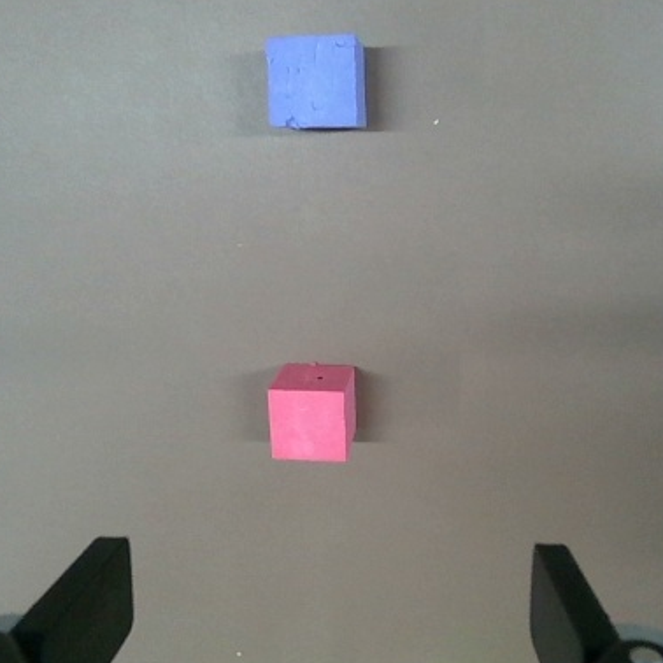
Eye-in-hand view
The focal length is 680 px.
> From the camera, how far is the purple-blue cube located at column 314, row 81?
About 455 millimetres.
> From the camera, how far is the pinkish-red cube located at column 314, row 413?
About 522 millimetres.
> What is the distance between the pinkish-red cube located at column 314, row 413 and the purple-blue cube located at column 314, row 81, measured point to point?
About 240 millimetres.
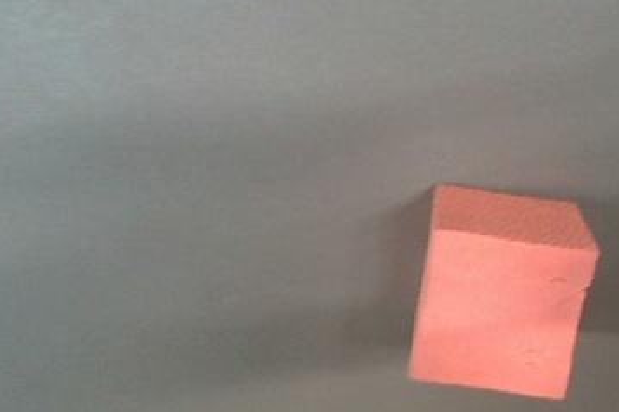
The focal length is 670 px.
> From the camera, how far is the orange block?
About 236 millimetres.
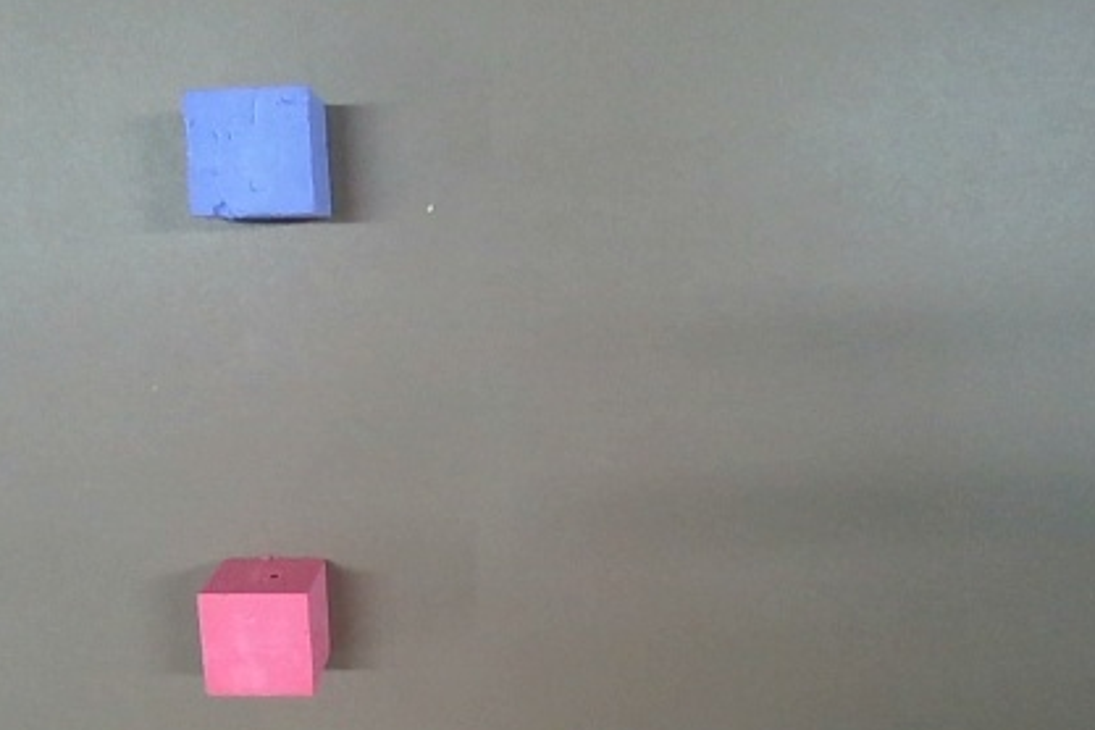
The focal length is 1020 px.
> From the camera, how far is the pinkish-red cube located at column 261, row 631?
About 541 millimetres.
